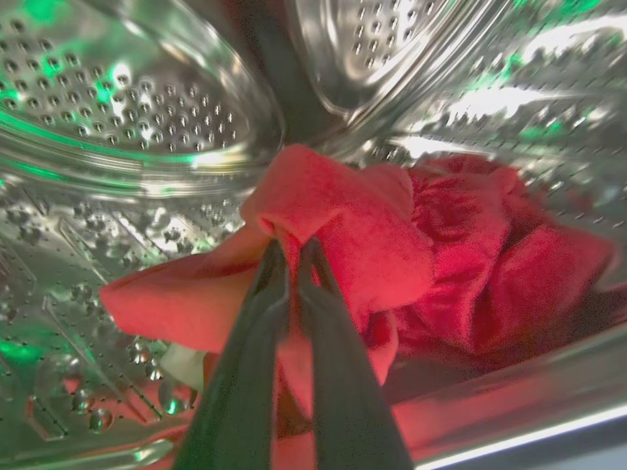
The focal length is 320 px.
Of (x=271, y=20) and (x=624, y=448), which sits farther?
(x=271, y=20)

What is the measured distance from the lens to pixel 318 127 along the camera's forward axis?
1.228 feet

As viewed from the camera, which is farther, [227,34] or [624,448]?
[227,34]

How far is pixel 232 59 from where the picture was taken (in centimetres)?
29.6

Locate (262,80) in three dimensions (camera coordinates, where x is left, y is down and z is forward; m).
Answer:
(0.051, -0.155, 0.316)

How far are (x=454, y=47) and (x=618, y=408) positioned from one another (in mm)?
316

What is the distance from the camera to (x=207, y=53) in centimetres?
29.0

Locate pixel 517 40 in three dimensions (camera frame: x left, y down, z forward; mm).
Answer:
(-186, -178, 289)

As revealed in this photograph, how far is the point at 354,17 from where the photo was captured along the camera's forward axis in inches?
11.03

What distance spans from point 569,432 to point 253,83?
339 mm

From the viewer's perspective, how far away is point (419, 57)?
32.2 cm

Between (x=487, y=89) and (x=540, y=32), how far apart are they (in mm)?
59

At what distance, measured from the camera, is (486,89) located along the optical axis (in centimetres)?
31.6

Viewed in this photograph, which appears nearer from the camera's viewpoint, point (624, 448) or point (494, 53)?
point (624, 448)

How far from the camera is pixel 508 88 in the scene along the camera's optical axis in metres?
0.305

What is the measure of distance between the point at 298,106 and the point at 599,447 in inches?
13.36

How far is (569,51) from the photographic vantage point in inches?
10.50
